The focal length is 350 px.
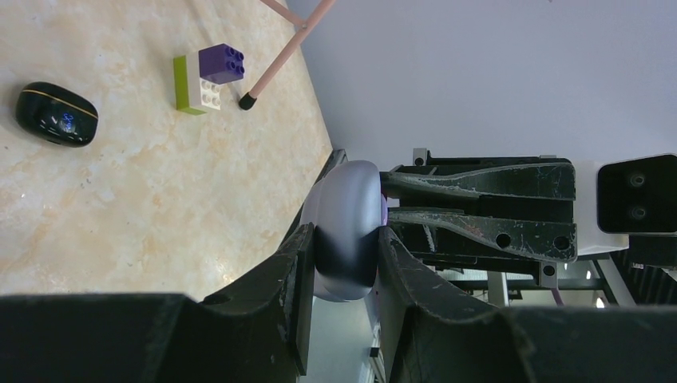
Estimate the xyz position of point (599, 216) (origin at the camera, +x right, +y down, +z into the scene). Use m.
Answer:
(0.154, 0.015, 0.206)

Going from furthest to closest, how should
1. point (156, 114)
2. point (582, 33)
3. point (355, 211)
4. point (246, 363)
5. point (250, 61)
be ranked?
point (582, 33) > point (250, 61) > point (156, 114) > point (355, 211) > point (246, 363)

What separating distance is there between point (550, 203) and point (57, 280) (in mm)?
365

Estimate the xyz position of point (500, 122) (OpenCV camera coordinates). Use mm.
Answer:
(368, -163, 810)

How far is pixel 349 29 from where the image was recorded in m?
0.77

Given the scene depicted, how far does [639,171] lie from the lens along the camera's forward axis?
18.8 centimetres

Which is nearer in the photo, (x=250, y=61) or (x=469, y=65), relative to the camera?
(x=250, y=61)

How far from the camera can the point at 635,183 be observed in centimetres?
19.0

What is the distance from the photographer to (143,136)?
0.36 metres

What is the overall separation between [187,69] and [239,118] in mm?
128

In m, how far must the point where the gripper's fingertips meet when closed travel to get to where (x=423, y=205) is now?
0.06

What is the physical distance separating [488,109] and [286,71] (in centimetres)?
46.7

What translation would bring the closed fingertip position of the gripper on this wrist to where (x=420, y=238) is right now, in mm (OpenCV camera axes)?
(48, 10, 67)

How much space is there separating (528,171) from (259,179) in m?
0.44

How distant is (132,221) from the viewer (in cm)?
34.3

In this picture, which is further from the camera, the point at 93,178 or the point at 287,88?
the point at 287,88

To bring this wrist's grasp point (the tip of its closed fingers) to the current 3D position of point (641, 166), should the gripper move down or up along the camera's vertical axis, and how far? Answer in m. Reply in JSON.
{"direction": "up", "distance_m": 0.033}

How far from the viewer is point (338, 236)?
0.449ft

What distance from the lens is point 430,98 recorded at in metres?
0.81

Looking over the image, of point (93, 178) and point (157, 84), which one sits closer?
point (93, 178)

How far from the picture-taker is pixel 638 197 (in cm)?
18.9

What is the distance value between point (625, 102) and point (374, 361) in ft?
2.94

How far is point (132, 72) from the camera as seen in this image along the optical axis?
35.8cm

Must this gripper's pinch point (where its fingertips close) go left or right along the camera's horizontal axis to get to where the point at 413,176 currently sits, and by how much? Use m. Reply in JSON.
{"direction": "right", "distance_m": 0.033}

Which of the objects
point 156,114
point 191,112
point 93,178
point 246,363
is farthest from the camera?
point 191,112

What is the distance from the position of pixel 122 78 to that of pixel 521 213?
1.253 ft

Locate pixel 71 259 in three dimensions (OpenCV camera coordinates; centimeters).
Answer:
(-23.0, 5.7, 28.7)
